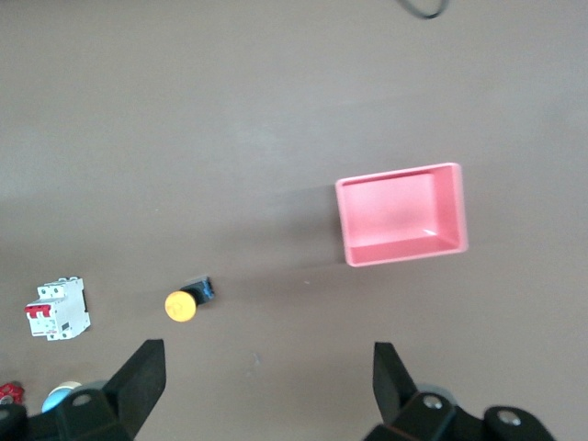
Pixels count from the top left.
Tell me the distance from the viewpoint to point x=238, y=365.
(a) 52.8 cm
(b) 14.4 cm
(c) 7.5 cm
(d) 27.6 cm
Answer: (a)
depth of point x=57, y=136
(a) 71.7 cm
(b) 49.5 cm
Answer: (b)
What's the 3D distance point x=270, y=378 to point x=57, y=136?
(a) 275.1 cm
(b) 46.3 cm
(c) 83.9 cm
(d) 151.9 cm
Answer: (b)
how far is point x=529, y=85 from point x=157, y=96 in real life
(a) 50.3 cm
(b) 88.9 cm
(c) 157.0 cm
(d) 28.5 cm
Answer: (a)
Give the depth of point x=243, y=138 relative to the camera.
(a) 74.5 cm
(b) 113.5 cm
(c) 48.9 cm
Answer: (c)
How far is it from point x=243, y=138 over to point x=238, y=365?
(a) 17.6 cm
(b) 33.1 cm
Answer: (b)
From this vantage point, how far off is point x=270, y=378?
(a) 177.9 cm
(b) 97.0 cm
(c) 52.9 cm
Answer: (c)
